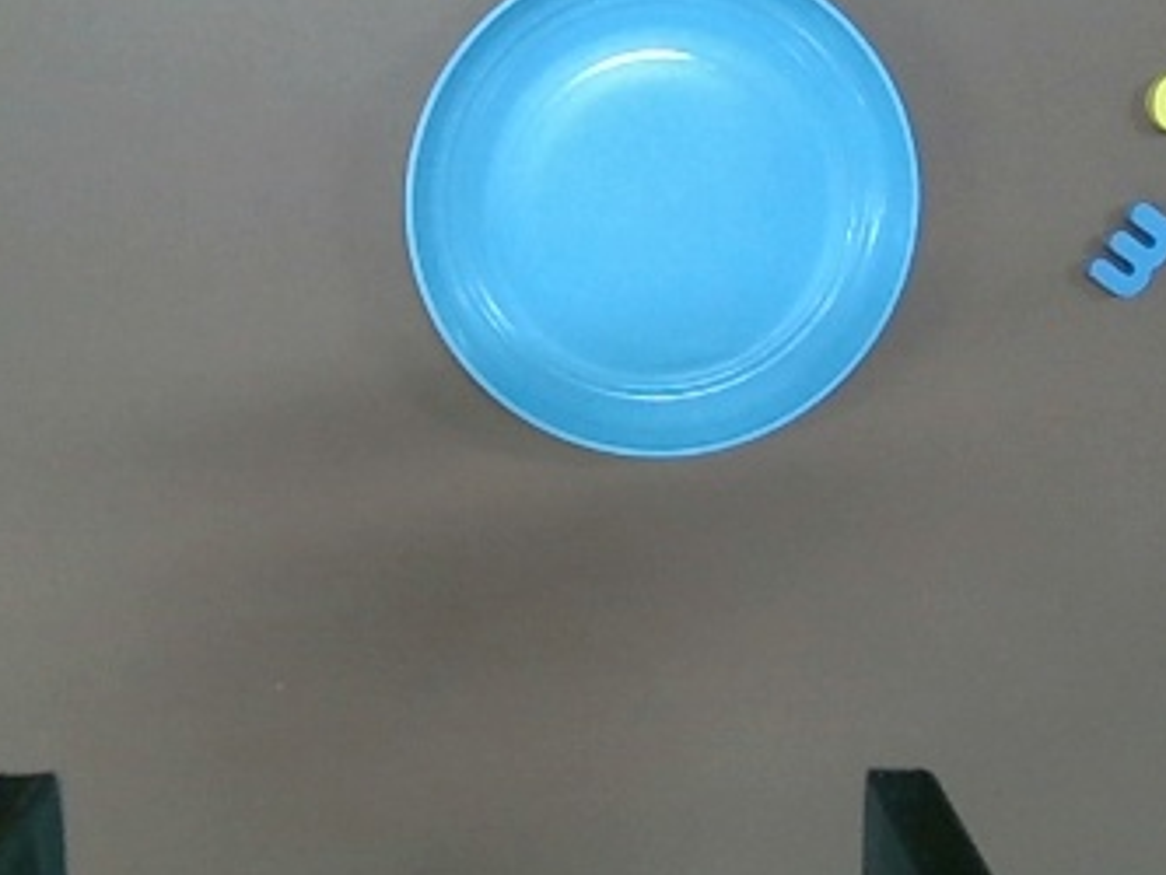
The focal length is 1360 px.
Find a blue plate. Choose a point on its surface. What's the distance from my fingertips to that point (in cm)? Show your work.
Where the fingertips would meet: at (468, 801), depth: about 16.4 cm
Blue plate: at (663, 159), depth: about 53.5 cm
Forward = object depth - fingertip depth = 53.5 - 16.4 = 37.1 cm
Right of the fingertips: about 5.4 cm
Down from the fingertips: about -11.3 cm
Total distance = sqrt(forward^2 + right^2 + down^2) = sqrt(37.1^2 + 5.4^2 + (-11.3)^2) = 39.2 cm
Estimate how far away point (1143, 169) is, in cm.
54.8
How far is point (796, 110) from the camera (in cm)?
53.2
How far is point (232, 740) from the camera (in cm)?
57.4
